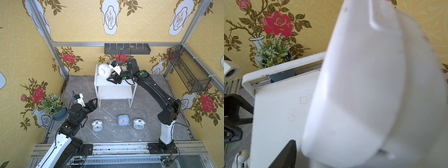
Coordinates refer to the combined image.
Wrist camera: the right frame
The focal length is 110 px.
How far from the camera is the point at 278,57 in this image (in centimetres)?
44.5

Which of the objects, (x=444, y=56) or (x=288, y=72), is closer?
(x=288, y=72)

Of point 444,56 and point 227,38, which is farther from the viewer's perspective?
point 227,38

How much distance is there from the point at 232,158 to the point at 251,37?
456mm

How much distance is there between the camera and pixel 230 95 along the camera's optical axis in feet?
0.676

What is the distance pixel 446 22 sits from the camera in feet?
1.115

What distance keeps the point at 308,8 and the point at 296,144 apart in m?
0.554

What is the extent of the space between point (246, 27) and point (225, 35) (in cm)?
9.4

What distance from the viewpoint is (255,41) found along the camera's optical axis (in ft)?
1.626

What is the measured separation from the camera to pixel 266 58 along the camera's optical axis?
17.59 inches

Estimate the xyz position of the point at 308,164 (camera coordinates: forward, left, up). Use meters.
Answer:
(0.096, 0.023, -0.063)

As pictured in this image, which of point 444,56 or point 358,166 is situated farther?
point 444,56

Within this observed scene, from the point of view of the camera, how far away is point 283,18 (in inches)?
18.85

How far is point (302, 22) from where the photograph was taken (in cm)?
52.5

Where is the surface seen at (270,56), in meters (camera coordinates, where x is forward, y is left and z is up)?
(0.440, 0.272, 0.107)

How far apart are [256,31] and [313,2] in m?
0.284

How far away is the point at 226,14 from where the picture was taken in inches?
15.37

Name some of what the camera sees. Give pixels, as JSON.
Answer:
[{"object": "clock", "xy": [361, 92]}]
